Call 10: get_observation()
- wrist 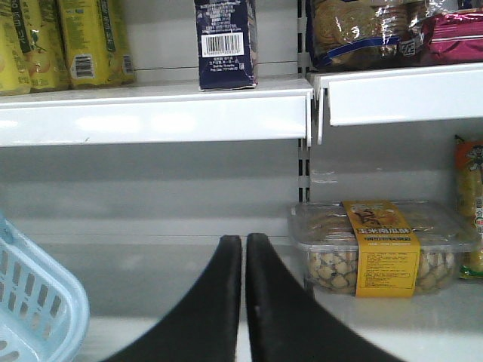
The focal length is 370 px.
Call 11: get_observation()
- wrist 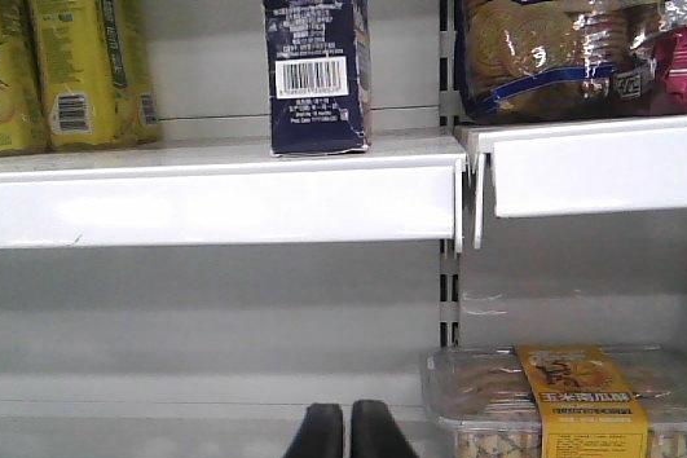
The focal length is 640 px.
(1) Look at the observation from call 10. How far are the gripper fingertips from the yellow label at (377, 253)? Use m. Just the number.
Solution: 0.396
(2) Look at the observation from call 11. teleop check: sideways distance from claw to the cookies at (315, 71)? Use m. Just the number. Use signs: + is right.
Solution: -0.009
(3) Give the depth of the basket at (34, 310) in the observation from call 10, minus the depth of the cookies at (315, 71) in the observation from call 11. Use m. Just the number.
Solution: 0.104
